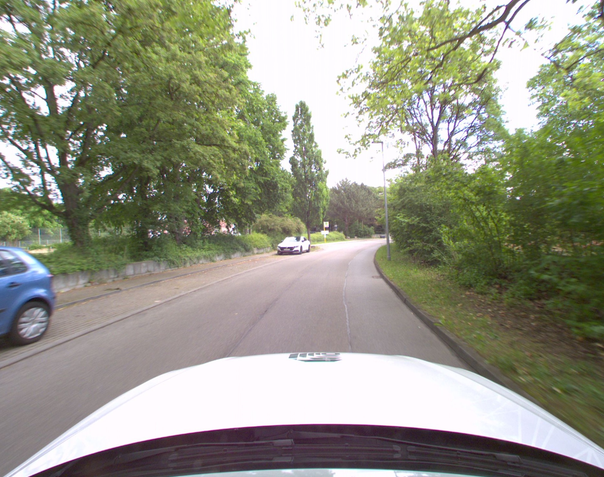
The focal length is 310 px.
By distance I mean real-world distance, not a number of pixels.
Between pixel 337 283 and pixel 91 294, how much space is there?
21.8 ft

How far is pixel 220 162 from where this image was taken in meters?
10.4

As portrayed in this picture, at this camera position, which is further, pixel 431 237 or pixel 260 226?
pixel 260 226

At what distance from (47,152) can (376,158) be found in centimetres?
982

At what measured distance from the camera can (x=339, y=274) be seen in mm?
11937

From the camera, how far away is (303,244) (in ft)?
82.5

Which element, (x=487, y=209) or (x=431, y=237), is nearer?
(x=487, y=209)

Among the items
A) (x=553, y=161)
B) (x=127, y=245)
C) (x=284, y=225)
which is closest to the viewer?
(x=553, y=161)

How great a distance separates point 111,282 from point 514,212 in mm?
11311

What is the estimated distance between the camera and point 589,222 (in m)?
4.63

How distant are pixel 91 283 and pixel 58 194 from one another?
11.2 ft

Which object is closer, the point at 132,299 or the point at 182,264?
the point at 132,299

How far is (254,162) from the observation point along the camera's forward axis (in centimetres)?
1230

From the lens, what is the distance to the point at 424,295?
6718 millimetres

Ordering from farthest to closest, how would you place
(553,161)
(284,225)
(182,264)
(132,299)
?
(284,225)
(182,264)
(132,299)
(553,161)

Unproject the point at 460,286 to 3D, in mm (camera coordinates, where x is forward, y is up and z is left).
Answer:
(7597, -1159, -3889)

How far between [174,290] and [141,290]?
107 cm

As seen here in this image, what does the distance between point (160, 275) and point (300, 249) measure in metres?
13.1

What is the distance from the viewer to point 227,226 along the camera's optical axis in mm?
24582

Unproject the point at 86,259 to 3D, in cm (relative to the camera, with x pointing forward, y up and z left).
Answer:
(1007, -65, 678)

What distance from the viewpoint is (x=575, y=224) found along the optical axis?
171 inches

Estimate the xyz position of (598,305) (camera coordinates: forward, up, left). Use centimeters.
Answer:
(401, -87, -388)

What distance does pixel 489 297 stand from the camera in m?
6.20
